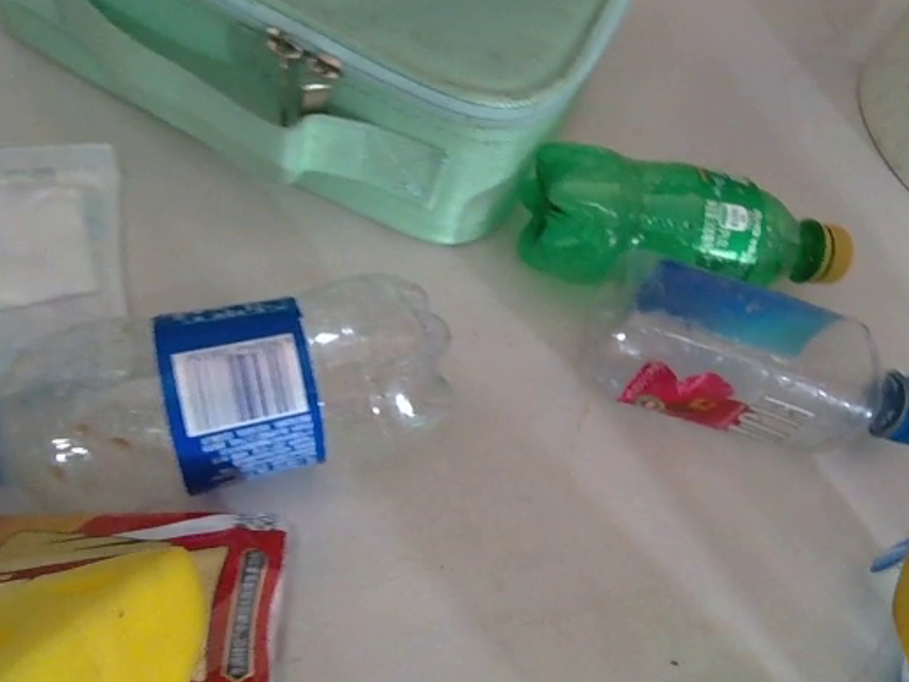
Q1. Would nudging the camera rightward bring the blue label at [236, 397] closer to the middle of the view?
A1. no

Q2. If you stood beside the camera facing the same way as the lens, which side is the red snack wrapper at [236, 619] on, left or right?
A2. left

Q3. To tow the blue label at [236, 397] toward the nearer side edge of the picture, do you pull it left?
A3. yes

